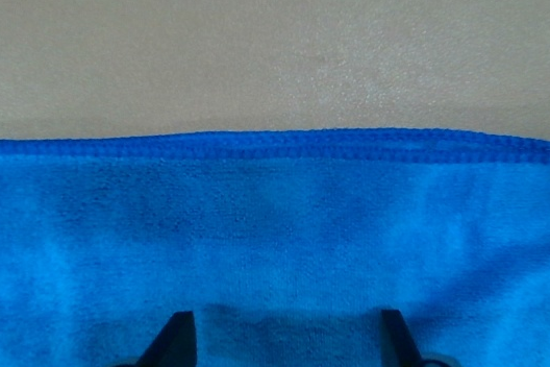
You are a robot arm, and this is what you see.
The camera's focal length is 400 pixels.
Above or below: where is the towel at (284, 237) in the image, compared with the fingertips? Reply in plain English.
In the image, the towel at (284, 237) is above the fingertips.

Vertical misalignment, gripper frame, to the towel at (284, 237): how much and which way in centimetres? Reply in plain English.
In the wrist view, the vertical jog that puts the tool tip in line with the towel is 4 centimetres up.

